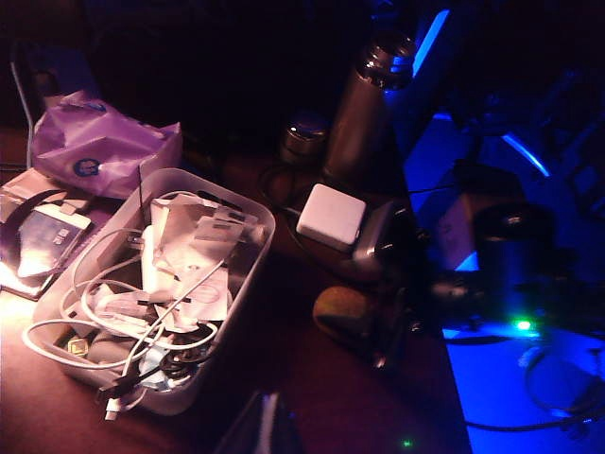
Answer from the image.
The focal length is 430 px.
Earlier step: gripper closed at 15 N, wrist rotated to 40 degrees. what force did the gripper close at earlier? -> 15 N
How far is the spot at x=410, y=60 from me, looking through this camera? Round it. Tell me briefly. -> The spot at x=410, y=60 sits about 0.50 m away.
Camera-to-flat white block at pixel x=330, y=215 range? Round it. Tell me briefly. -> I'd estimate 0.57 m.
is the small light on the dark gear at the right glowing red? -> No, that small light is glowing green.
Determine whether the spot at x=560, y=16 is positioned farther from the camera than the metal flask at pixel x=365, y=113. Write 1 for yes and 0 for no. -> 1
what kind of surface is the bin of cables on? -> It's on a dark reddish-brown tabletop.
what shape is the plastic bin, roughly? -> rectangular with rounded corners
